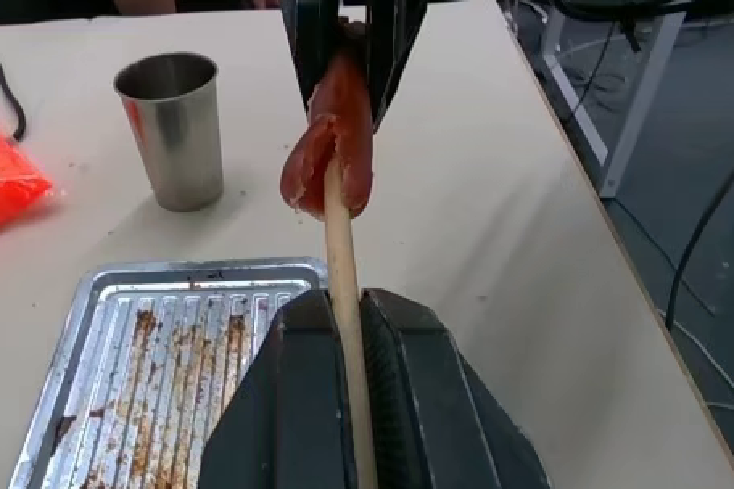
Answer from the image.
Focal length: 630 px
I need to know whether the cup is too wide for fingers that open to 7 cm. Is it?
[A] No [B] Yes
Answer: A
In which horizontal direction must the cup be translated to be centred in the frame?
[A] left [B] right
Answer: B
